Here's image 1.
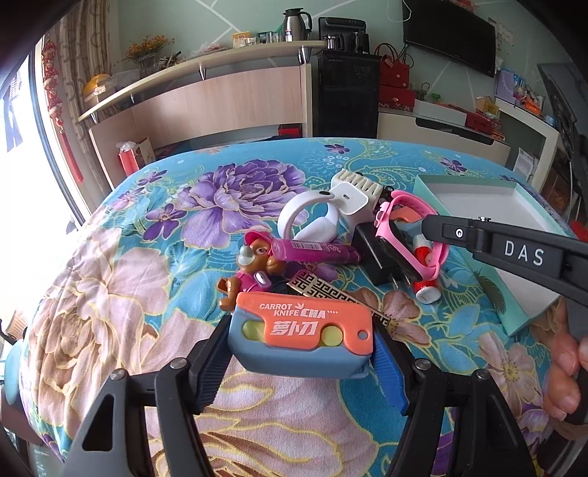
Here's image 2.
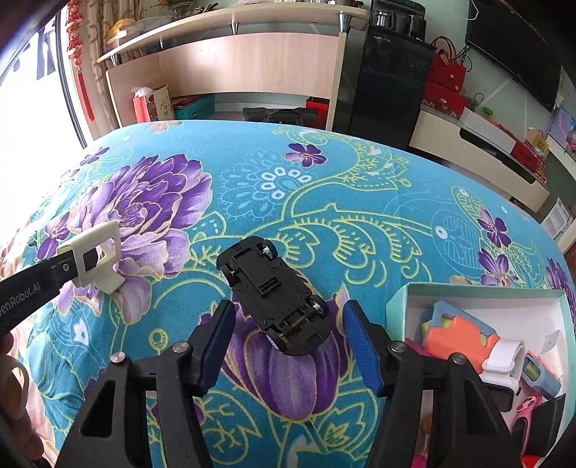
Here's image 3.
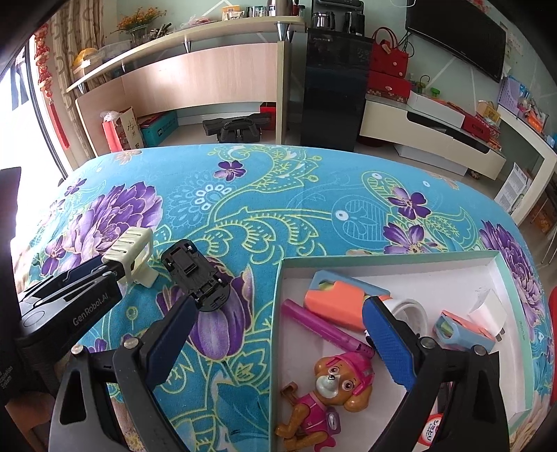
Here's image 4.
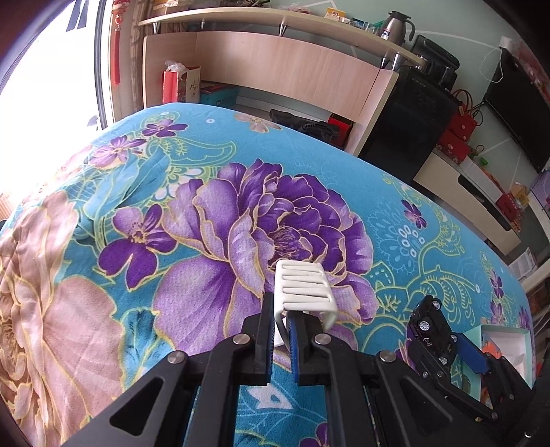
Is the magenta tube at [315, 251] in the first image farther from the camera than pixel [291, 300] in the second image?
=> Yes.
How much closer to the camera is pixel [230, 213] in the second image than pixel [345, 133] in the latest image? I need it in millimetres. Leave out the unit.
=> 954
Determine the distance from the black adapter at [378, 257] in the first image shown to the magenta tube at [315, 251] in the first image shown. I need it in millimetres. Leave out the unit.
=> 51
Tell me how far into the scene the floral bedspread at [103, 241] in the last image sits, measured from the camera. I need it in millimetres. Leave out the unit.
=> 125
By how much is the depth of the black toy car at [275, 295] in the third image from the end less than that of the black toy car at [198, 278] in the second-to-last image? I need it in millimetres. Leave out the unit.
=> 49
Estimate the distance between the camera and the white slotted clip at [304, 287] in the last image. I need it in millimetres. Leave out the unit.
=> 116
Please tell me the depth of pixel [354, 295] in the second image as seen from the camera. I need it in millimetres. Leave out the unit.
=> 137
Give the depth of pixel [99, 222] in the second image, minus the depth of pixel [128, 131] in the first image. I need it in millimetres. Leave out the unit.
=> -854
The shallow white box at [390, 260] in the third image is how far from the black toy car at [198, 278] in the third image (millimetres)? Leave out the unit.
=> 165
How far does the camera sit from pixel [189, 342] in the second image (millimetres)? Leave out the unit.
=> 76
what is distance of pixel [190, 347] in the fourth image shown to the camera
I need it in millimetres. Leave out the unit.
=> 110
